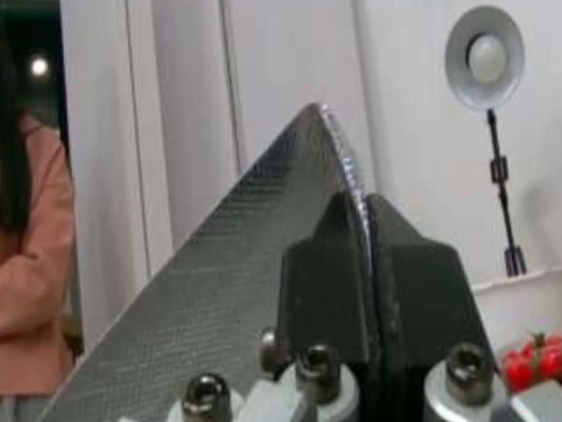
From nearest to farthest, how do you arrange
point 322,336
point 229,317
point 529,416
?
point 529,416 → point 322,336 → point 229,317

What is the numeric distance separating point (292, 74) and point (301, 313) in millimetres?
1449

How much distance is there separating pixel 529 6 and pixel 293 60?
24.78 inches

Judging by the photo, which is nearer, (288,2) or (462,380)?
(462,380)

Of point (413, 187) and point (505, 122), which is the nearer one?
point (505, 122)

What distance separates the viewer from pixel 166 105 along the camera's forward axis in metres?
1.479

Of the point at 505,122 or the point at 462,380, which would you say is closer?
the point at 462,380

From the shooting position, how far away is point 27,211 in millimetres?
1123

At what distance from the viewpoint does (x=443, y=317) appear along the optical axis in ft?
0.334

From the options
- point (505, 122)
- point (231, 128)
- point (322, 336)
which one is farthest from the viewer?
point (231, 128)

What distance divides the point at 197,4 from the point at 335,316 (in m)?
1.487

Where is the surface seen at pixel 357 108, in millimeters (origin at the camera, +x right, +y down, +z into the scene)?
(216, -212, 1585)

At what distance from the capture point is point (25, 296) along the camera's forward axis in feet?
3.491

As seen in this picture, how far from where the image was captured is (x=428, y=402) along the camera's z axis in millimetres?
88

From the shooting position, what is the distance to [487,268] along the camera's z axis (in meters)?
1.276

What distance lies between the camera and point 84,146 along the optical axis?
1.422 metres

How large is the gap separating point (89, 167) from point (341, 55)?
2.326ft

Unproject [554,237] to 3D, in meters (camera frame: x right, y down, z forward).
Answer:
(0.543, 0.040, 1.093)

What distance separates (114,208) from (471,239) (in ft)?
2.662

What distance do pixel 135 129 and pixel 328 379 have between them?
1164 mm

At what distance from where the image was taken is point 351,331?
0.328 ft

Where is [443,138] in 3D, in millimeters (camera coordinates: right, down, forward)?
(400, -132, 1372)

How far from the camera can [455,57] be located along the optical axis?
2.917 feet
